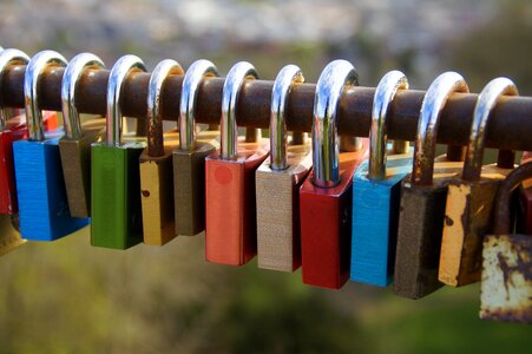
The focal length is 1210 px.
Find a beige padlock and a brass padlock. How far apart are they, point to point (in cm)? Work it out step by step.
Beige padlock: pixel (281, 183), depth ≈ 39.1 cm
Brass padlock: pixel (425, 197), depth ≈ 36.6 cm
Offset across the image ≈ 4.3 cm
Depth offset = 39.1 − 36.6 = 2.5 cm
Total distance = √(offset across the image² + depth offset²) = √(4.3² + 2.5²) = 5.0 cm
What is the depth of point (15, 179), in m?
0.437
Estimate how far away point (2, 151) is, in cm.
43.4
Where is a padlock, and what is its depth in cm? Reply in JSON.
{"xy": [328, 185], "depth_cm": 38.8}
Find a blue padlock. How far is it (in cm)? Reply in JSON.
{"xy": [379, 194], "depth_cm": 37.6}
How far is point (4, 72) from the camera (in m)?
0.424
